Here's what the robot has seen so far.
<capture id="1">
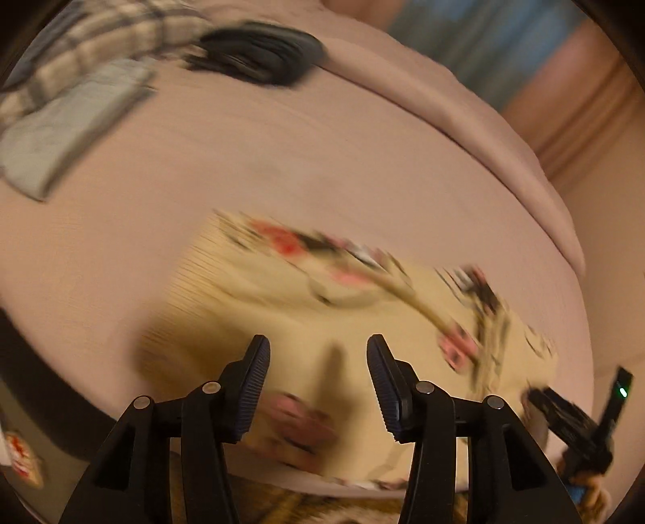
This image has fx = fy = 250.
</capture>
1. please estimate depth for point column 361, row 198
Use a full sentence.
Point column 361, row 198 has a depth from the camera of 21.7 cm.
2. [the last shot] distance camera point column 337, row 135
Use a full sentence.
The distance between the camera and point column 337, row 135 comes out to 26.5 cm.
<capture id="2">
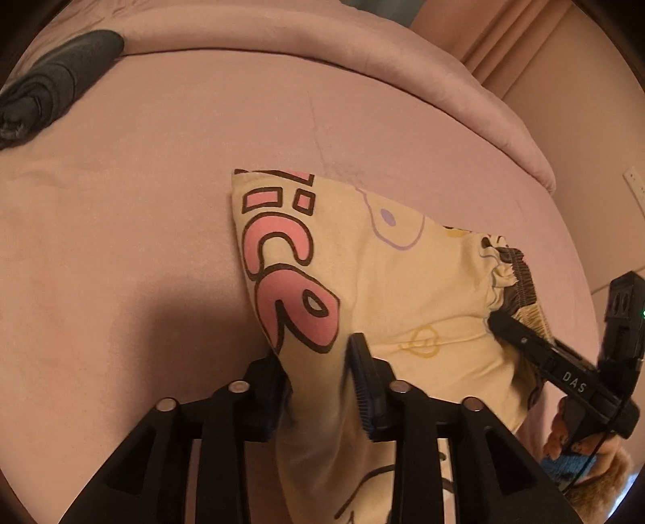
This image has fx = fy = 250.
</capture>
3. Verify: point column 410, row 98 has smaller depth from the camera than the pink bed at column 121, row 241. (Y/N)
N
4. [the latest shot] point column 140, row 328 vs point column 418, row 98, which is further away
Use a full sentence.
In terms of distance to the camera, between point column 140, row 328 and point column 418, row 98 the larger belongs to point column 418, row 98.
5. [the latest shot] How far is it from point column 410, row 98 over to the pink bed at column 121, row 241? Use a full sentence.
Measured in 3D, the distance from point column 410, row 98 to the pink bed at column 121, row 241 is 47.5 cm.
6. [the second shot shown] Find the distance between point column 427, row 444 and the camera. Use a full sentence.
The distance from the camera to point column 427, row 444 is 4.7 cm.
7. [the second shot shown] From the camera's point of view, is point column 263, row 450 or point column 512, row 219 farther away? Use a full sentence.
Measured from the camera, the farther of point column 512, row 219 and point column 263, row 450 is point column 512, row 219.
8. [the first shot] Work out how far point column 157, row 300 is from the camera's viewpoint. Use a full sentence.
In camera coordinates, point column 157, row 300 has a depth of 12.1 cm.
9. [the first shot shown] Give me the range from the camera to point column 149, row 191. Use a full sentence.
The distance from the camera to point column 149, row 191 is 14.8 cm.
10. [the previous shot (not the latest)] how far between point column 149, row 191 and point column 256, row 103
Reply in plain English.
Straight-line distance, point column 149, row 191 to point column 256, row 103: 19.3 cm.
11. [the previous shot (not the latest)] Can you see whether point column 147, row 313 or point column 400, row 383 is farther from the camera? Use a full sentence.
Depth comparison of point column 147, row 313 and point column 400, row 383: the farther is point column 147, row 313.
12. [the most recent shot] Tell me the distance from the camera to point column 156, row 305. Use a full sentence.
By my estimate, point column 156, row 305 is 10.3 cm from the camera.
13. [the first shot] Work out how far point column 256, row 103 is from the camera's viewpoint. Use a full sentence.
The picture puts point column 256, row 103 at a depth of 25.1 cm.
